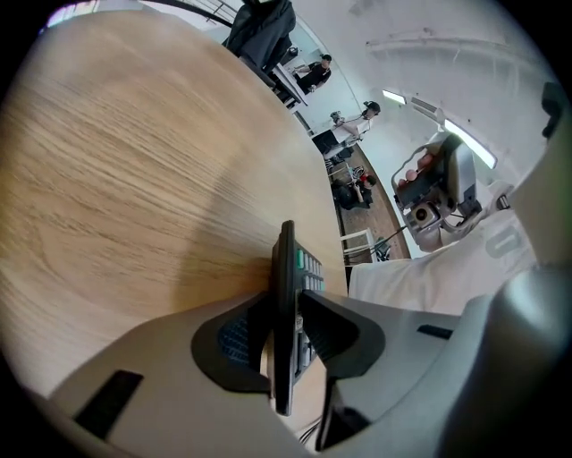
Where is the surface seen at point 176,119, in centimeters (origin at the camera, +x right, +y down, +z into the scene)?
(-12.7, -12.6, 10.7)

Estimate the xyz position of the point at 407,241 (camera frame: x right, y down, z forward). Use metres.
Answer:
(2.526, 0.316, 2.237)

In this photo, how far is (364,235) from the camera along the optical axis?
2.402 m

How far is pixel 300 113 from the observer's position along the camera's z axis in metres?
3.726

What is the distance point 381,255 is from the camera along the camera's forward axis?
2.015 m

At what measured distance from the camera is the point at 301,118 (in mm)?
3869

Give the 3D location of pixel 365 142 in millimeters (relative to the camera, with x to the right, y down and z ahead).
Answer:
(2815, -2930, 3857)

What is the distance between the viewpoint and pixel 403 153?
9.529ft

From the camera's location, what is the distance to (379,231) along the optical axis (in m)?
2.788

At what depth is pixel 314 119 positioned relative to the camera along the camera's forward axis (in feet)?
12.903

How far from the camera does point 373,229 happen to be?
2.893 meters

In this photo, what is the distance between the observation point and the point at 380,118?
11.832 ft
